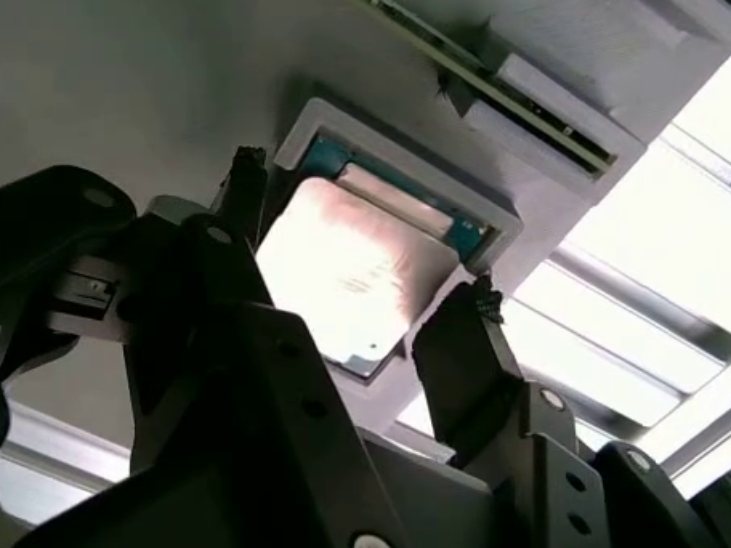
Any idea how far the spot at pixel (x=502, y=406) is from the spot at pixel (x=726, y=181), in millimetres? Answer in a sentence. The distance of the spot at pixel (x=502, y=406) from the spot at pixel (x=726, y=181) is about 96 mm.
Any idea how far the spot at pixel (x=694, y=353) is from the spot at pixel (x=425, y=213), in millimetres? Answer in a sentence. The distance of the spot at pixel (x=694, y=353) from the spot at pixel (x=425, y=213) is about 104 mm.
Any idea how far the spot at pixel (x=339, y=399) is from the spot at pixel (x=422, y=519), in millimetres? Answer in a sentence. The distance of the spot at pixel (x=339, y=399) from the spot at pixel (x=422, y=519) is about 18 mm.
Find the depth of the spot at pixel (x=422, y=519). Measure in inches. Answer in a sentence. Relative to the camera, the spot at pixel (x=422, y=519) sits at a depth of 3.1 in.
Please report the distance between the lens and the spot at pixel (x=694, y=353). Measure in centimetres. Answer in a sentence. In this image, the depth of the spot at pixel (x=694, y=353) is roughly 19.8 cm.
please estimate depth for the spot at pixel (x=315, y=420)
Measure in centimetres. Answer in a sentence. The estimated depth of the spot at pixel (x=315, y=420) from the camera is 7.6 cm.
